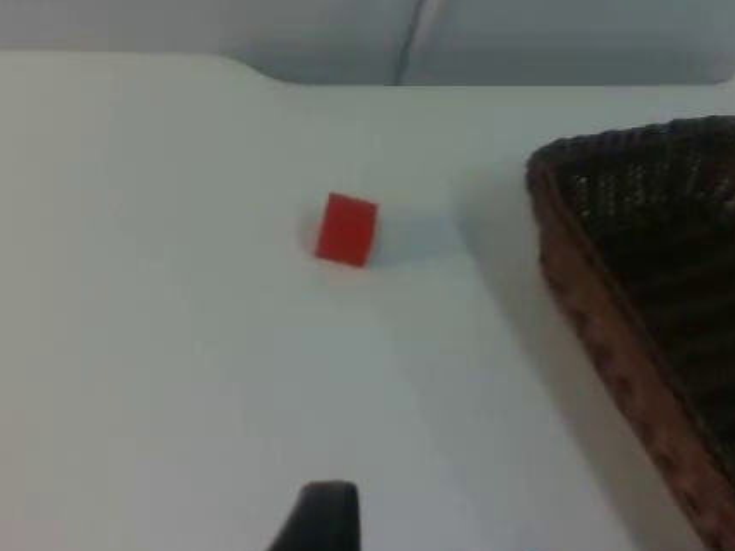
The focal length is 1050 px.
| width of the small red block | 29 millimetres. |
